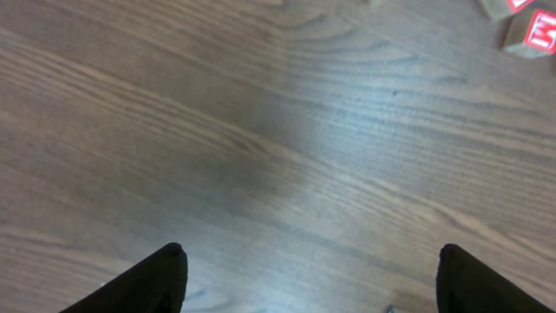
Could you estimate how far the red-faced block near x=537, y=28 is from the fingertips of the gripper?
29.5 cm

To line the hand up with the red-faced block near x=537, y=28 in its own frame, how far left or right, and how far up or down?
19.3 cm right, then 4.0 cm up

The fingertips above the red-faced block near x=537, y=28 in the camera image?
no

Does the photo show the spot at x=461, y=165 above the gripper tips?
yes

